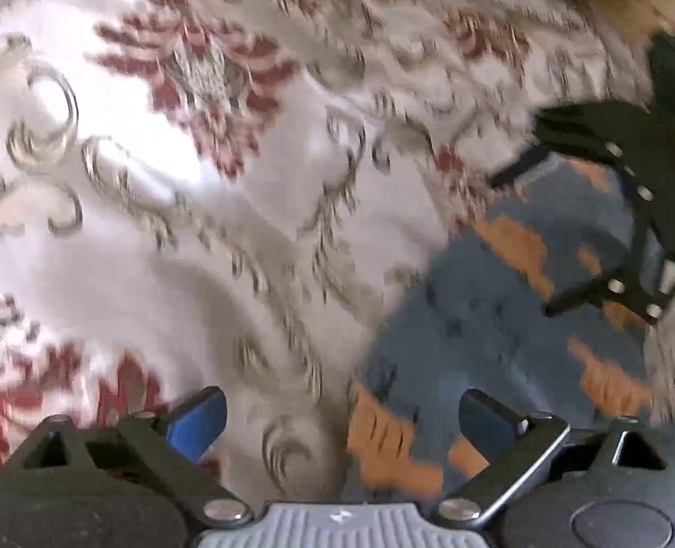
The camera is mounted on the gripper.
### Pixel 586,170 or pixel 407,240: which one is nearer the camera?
Pixel 407,240

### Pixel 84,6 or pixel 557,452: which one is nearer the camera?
Pixel 557,452

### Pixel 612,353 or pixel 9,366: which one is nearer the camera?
Pixel 9,366

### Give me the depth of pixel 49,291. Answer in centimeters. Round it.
13 cm

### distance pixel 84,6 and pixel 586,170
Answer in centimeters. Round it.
51 cm

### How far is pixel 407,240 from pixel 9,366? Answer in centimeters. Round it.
25 cm

